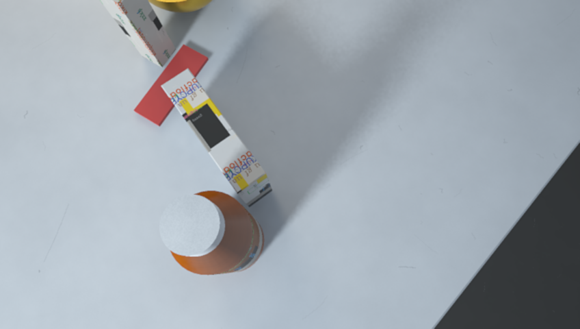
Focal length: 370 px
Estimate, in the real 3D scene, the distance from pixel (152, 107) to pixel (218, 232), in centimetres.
20
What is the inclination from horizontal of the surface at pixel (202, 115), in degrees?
0
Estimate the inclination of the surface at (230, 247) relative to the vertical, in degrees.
25
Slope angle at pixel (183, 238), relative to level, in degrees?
0
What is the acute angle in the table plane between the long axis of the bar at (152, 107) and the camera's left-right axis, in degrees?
59
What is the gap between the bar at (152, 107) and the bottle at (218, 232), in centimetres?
10
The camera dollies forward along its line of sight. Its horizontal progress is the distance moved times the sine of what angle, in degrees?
15
